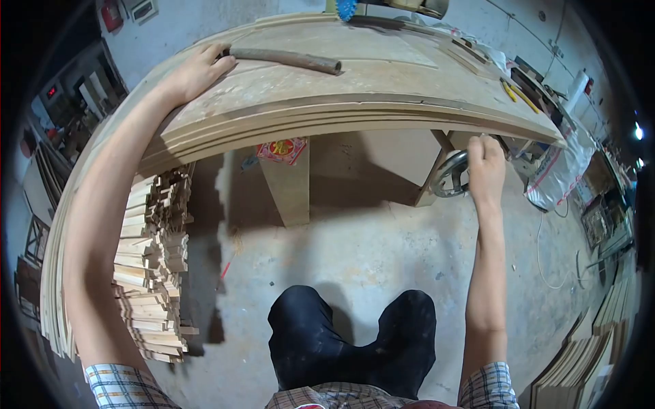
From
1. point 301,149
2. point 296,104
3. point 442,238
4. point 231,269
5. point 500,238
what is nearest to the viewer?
point 296,104

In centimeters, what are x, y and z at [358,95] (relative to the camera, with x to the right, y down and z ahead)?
(3.3, -13.8, 20.4)

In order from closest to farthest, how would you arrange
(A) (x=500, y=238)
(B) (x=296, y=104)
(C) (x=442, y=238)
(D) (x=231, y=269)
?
(B) (x=296, y=104) < (A) (x=500, y=238) < (D) (x=231, y=269) < (C) (x=442, y=238)

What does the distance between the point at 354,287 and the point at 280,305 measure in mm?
464

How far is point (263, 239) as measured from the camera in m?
1.011

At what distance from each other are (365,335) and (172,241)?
2.951 ft

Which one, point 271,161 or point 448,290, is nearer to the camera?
point 271,161

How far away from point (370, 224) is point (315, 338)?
27.59 inches

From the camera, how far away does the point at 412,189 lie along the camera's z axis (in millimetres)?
1133

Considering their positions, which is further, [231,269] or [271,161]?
[231,269]

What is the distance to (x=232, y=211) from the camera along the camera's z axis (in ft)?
3.568

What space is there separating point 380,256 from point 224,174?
1042 mm

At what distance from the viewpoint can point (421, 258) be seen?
0.985 meters

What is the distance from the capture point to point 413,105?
0.726 ft

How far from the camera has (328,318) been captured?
1.716 feet

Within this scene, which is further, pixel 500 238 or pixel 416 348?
pixel 416 348

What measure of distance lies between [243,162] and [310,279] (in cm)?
83.8

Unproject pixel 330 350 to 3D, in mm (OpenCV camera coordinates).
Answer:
(3, 327, 454)

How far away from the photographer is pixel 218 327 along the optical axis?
0.815 meters

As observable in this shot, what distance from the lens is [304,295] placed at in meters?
0.533

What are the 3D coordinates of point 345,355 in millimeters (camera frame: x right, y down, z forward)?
(41, 342, 449)

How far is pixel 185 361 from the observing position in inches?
27.71

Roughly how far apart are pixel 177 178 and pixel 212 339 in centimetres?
75.8
